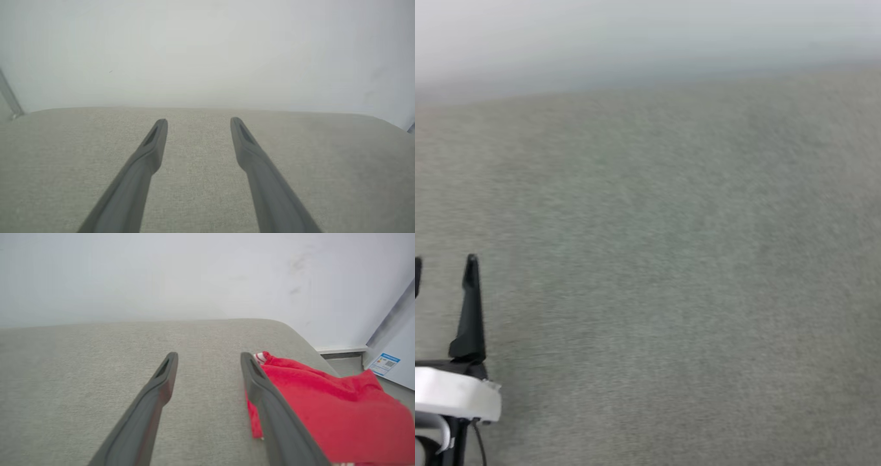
dist the pale wall seen at column 162, row 275 to pixel column 172, row 314, in centimetres? Number only.
Answer: 13.7
Tell me the distance from the camera to the garment seen at column 323, row 408. [centimetres] Number only.
Answer: 20.7
please estimate depth for the small blue-edged label seen at column 384, row 363
[centimetres] Number only.
Answer: 69.6
